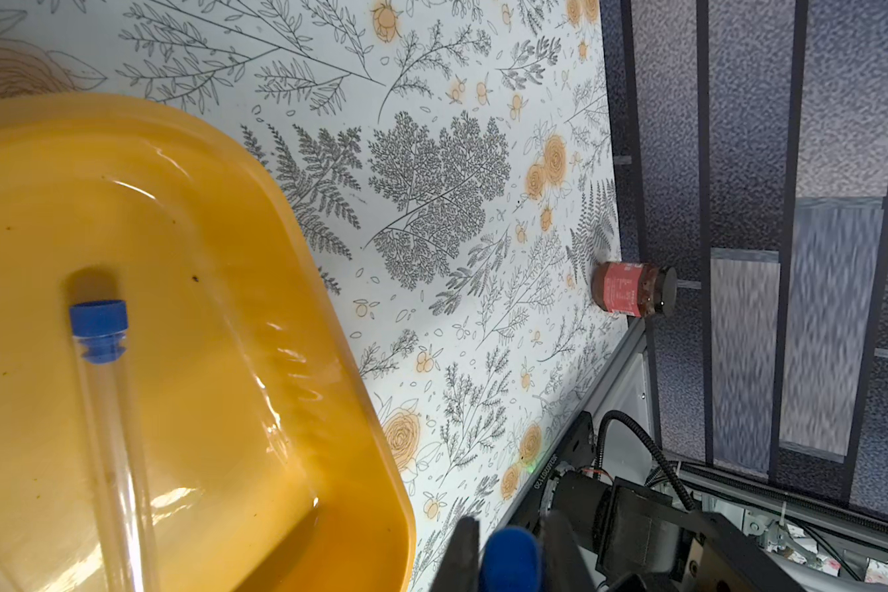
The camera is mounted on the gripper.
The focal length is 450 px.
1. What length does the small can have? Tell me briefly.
It measures roughly 9.2 cm.
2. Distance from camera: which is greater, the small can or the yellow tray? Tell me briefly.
the small can
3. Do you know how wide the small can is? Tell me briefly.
About 5.4 cm, judging by the image.
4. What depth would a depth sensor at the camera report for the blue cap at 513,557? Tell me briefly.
Roughly 8.5 cm from the viewpoint.
